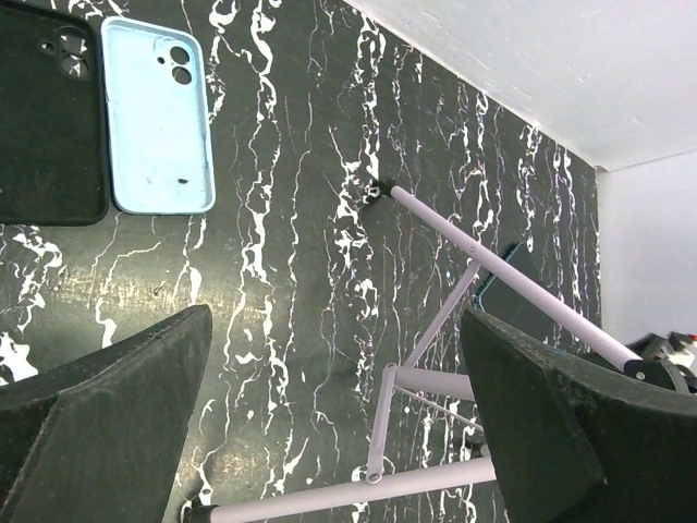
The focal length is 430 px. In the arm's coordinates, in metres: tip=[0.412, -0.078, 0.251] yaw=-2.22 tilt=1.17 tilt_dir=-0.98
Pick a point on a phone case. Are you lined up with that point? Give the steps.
Phone case: pixel (154, 62)
Where the gripper would land if lowered straight down: (157, 331)
Error right in the picture ≈ -0.025 m
Error up in the picture ≈ 0.212 m
Picture right, in the arm's axes = (cos(yaw), sin(yaw)) = (cos(-2.22), sin(-2.22)) = (-0.605, -0.797)
Picture up, in the arm's axes = (-sin(yaw), cos(yaw)) = (0.797, -0.605)
Move = error right · picture right + error up · picture up = -0.025 · (-0.605, -0.797) + 0.212 · (0.797, -0.605) = (0.184, -0.108) m
New position = tip + move = (0.412, -0.078) + (0.184, -0.108) = (0.596, -0.186) m
Distance to move = √(0.184² + (-0.108)²) = 0.213 m
Lined up (within 0.02 m)? 0.213 ≥ 0.02, so no
